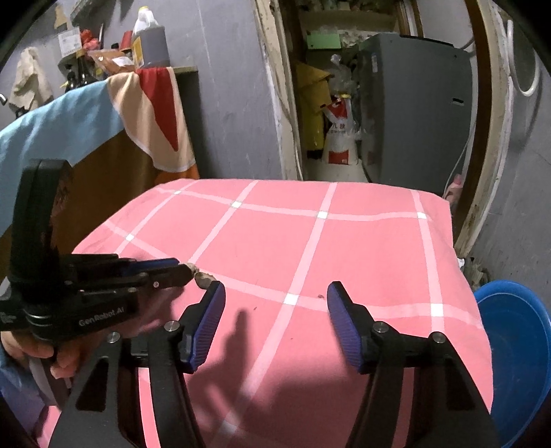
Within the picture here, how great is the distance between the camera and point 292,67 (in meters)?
0.503

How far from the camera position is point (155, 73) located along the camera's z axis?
12.58 inches

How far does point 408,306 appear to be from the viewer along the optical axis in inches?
4.42

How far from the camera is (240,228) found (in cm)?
22.5

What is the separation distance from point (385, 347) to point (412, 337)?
1.9cm

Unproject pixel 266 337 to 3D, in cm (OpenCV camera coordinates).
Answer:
(-0.5, 7.1, 12.6)

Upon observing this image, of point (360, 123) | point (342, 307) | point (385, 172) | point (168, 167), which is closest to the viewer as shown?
point (342, 307)

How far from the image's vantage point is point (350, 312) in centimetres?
8.6

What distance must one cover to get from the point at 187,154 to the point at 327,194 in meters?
0.398

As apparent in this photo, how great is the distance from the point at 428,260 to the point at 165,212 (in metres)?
0.299

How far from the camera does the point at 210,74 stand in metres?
0.468

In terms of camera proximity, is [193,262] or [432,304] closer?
[432,304]

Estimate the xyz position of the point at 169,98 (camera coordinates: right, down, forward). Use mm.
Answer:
(-245, -309, 384)

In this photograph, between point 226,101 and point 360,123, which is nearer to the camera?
point 226,101

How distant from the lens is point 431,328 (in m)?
0.092

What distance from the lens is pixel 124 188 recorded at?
333mm

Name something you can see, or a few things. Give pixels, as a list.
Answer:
- blue basin (516,344)
- loose scrap (205,278)

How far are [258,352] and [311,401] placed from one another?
48 millimetres
